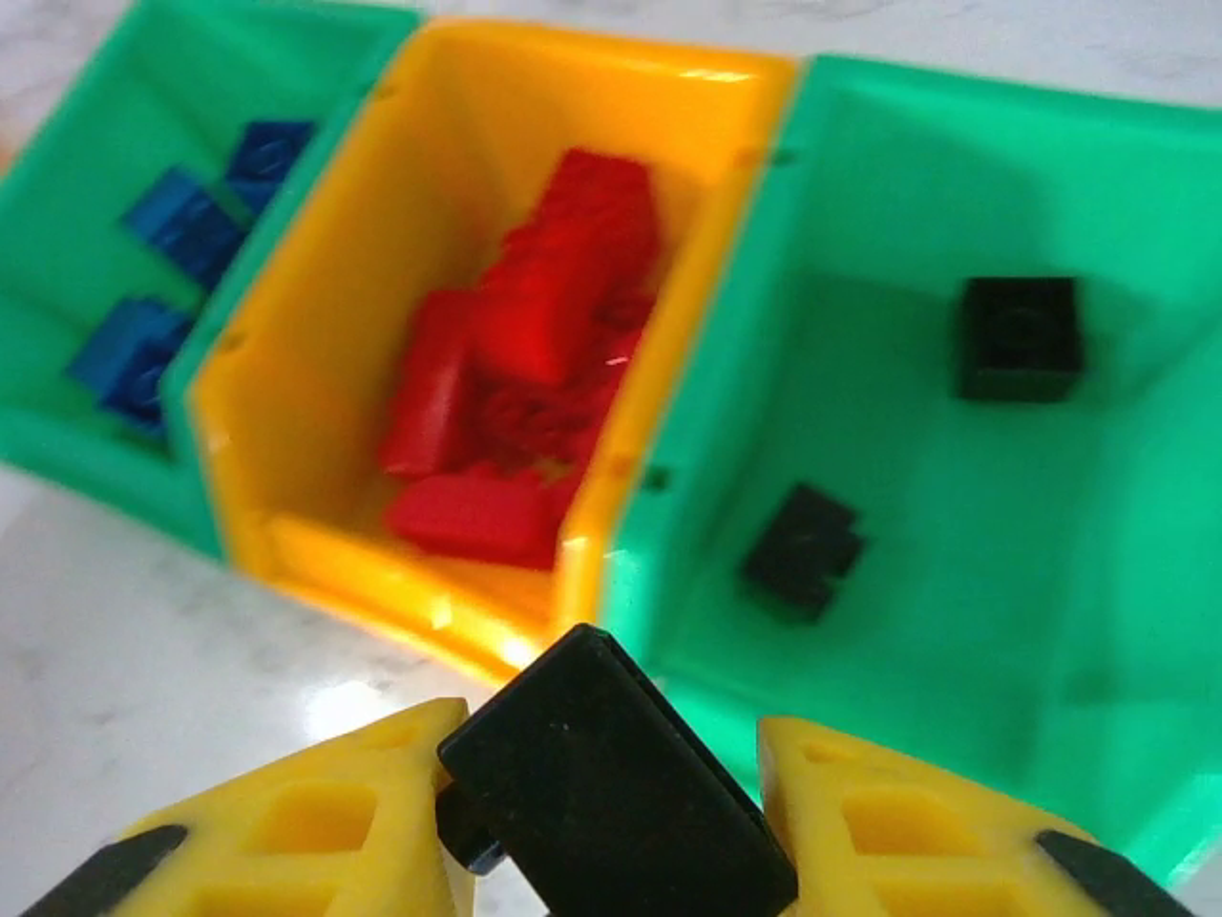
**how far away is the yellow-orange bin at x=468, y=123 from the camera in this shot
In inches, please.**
About 9.9 inches.

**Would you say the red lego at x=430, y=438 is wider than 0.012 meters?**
yes

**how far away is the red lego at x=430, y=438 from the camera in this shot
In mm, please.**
Its depth is about 227 millimeters.

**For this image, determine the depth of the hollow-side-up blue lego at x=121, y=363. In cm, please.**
Depth: 26.4 centimeters.

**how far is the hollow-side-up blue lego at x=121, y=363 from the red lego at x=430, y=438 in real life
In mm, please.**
Close to 128 millimeters.

